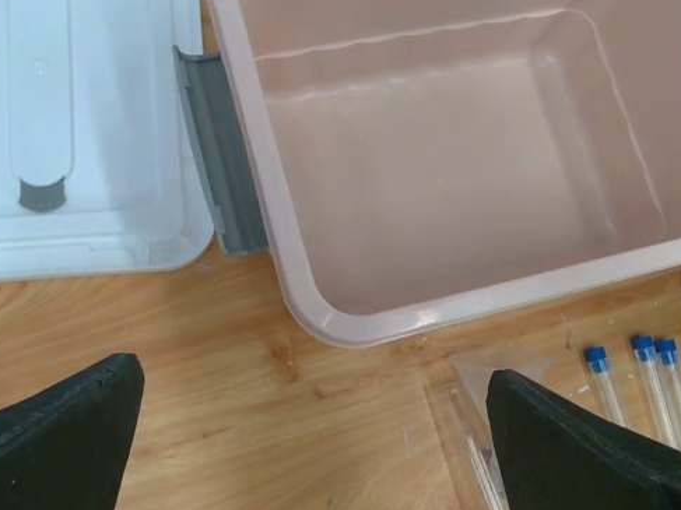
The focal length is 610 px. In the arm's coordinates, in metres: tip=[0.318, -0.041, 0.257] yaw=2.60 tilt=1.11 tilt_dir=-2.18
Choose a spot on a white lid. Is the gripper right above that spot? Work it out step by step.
White lid: pixel (13, 63)
Going straight down, the gripper lands at: (267, 412)
Offset right in the image ≈ -0.179 m
Offset up in the image ≈ 0.225 m
Image right, in the arm's axes = (cos(yaw), sin(yaw)) = (cos(2.60), sin(2.60)) = (-0.857, 0.516)
Image up, in the arm's axes = (-sin(yaw), cos(yaw)) = (-0.516, -0.857)
Move = offset right · image right + offset up · image up = -0.179 · (-0.857, 0.516) + 0.225 · (-0.516, -0.857) = (0.037, -0.285) m
New position = tip + move = (0.318, -0.041) + (0.037, -0.285) = (0.355, -0.326) m
Distance to move = √(0.037² + (-0.285)²) = 0.287 m
Lined up (within 0.02 m)? 0.287 ≥ 0.02, so no
